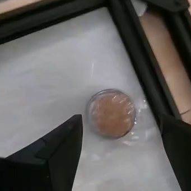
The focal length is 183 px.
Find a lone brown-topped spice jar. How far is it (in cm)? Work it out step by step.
Position in the image: (111, 114)
Edges: (111, 89), (111, 138)
Apparent span = 138 - 89 = 49 px
Actual span ≈ 4.1 cm
Distance = focal length × actual span / apparent span = 183 × 4.1 / 49 = 15.3 cm
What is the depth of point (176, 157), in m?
0.087
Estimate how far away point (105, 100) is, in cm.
15.0
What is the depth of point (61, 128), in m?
0.084
